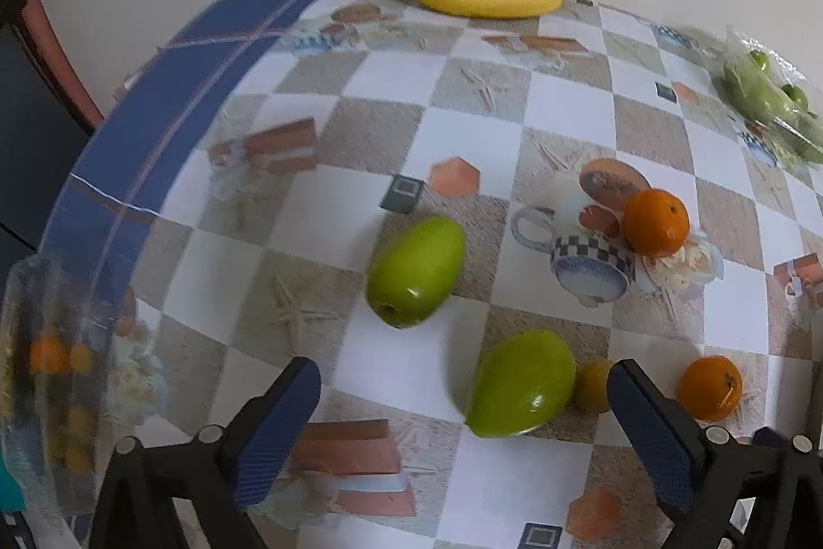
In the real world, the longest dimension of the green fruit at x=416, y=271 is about 2 inches.
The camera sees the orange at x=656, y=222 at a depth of 6 inches.
